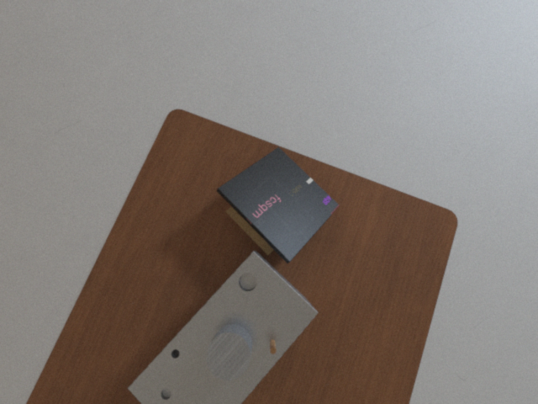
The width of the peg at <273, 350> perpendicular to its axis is 4 mm.
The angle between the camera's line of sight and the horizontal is 80 degrees.
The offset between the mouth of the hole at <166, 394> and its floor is 4 mm.
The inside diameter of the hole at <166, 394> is 8 mm.
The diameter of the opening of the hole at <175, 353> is 6 mm.
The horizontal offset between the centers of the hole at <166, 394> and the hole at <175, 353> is 28 mm.
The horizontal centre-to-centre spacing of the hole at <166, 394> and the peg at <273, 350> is 87 mm.
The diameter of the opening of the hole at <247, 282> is 14 mm.
